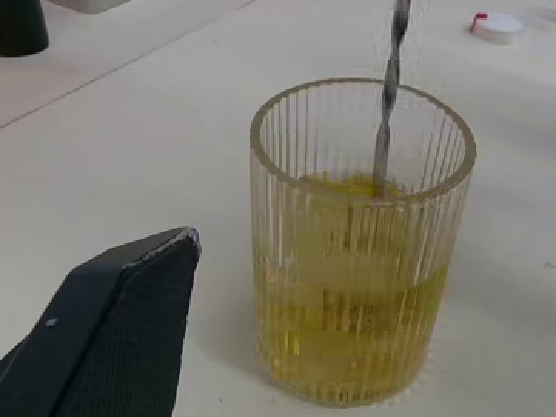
closest to cam between pixel <348, 362> and pixel <419, 200>? pixel <419, 200>
What is the Euclidean distance between pixel <96, 371> and pixel <107, 97>, in cm? Just the number. 33.6
For this image, is pixel <217, 386> less than 14 centimetres away from the camera? Answer yes or no. no
the camera and pixel <96, 371> less than 11 centimetres apart? Answer yes or no. yes
Depth of pixel <107, 97> from the viewer, in cm? Just the number. 38.0
hey which is further back, pixel <264, 303> or pixel <68, 2> pixel <68, 2>
How far off is pixel <217, 386> from pixel <264, 303>, in cm? Just the number. 3.9
